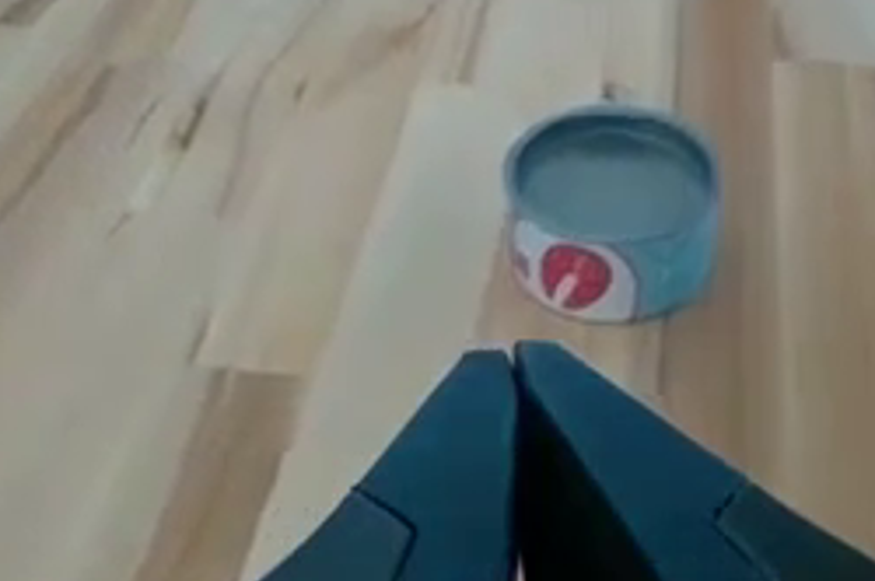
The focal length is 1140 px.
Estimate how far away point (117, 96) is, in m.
0.45
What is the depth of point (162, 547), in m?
0.29
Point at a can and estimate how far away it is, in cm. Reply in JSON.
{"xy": [610, 169], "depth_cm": 35.1}
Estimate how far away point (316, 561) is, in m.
0.07
